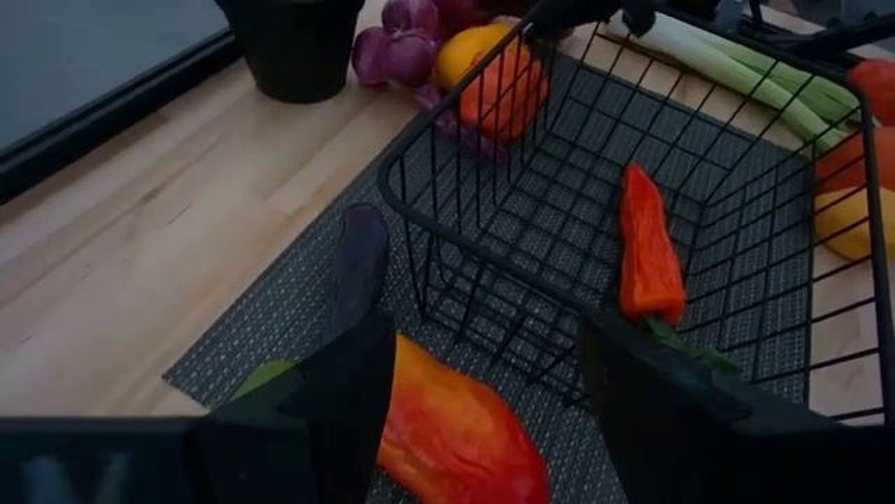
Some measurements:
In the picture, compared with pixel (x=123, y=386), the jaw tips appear higher.
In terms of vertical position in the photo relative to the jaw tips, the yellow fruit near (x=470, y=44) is further up.
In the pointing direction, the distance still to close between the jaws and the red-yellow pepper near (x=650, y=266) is 0.184 m.
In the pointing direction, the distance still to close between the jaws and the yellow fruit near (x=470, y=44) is 0.326 m.
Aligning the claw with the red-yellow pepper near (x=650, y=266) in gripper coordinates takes 0.123 m to the right and 0.053 m down.
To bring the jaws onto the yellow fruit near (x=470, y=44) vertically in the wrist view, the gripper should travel 0.094 m up.
